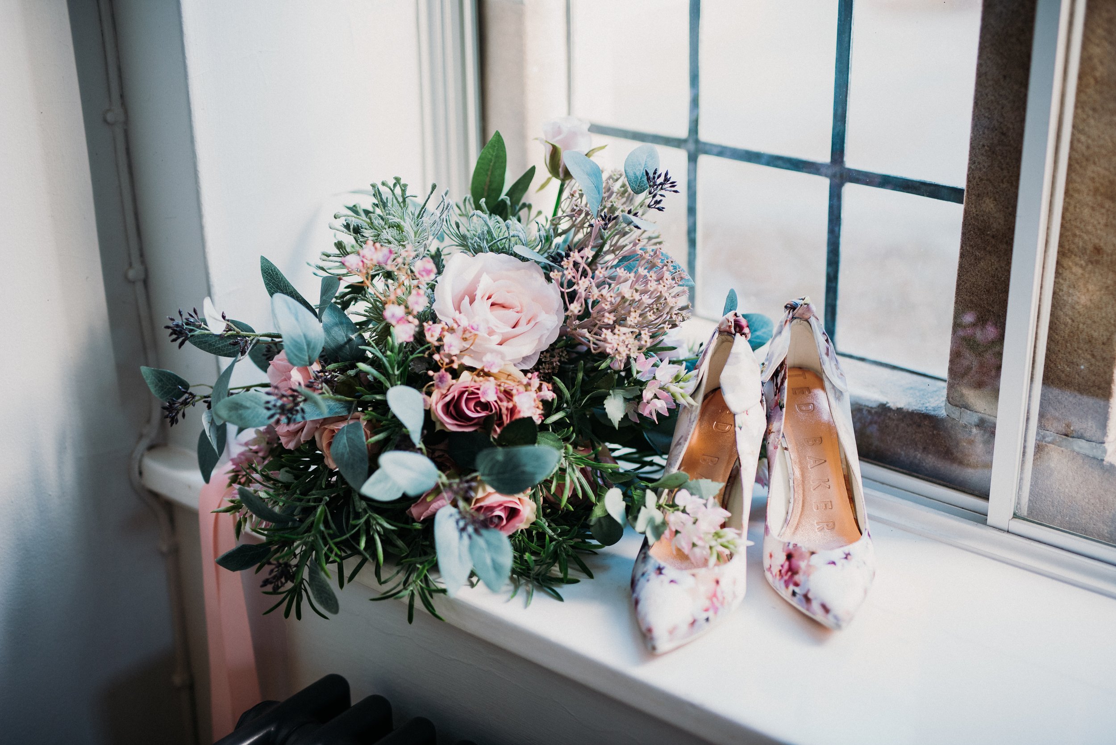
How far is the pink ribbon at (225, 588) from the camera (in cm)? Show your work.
Opposite edges: (220, 470), (236, 722)
Physical size ≈ 30.5 cm
Size in pixels = √((236 − 220)² + (722 − 470)²) = 253 px
Focal length ≈ 800 px
Distance from the camera = focal length × physical size ÷ size in pixels = 800 × 30.5 ÷ 253 = 96.4 cm
